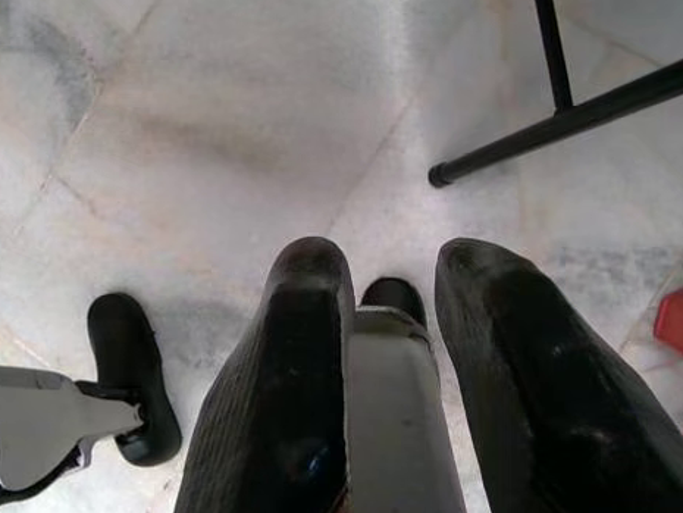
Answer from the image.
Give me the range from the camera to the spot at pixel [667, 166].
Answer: 25 inches
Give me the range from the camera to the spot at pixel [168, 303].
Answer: 27 inches
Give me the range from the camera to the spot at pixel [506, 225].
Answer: 25 inches
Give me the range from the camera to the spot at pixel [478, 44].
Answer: 25 inches
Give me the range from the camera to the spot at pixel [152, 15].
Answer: 27 inches
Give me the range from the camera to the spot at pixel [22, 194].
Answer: 28 inches
